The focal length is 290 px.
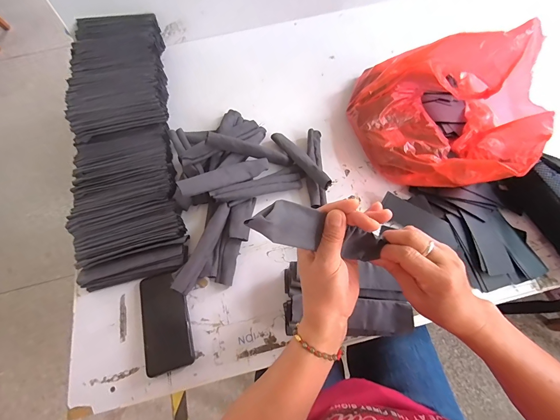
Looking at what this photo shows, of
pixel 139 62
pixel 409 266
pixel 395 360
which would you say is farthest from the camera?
pixel 139 62

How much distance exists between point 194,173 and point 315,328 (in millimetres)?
429

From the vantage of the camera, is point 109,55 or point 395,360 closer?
point 395,360

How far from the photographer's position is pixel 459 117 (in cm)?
65.9

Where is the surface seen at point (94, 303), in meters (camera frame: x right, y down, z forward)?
(-0.342, 0.171, 0.528)

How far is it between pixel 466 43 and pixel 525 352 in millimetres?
534

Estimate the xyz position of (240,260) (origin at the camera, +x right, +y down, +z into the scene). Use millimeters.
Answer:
(-74, 95, 541)

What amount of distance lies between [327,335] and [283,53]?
805mm

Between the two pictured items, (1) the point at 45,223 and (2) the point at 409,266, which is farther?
(1) the point at 45,223

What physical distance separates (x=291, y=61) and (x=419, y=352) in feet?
2.555

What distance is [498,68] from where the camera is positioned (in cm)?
54.1

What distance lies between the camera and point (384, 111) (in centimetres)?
61.9

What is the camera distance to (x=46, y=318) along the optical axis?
52.11 inches

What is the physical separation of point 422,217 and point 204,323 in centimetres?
45.6

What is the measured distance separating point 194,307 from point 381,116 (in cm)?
54.0

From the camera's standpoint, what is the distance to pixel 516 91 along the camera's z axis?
0.549 metres

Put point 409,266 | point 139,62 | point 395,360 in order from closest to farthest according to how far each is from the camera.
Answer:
point 409,266
point 395,360
point 139,62

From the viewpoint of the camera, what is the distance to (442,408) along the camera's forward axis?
0.472 meters

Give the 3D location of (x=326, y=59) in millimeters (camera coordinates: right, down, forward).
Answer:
(129, -415, 792)

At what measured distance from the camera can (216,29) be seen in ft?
2.754

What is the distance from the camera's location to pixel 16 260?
1.410 metres

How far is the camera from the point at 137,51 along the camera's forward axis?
0.679 metres

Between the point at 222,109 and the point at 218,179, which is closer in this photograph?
the point at 218,179
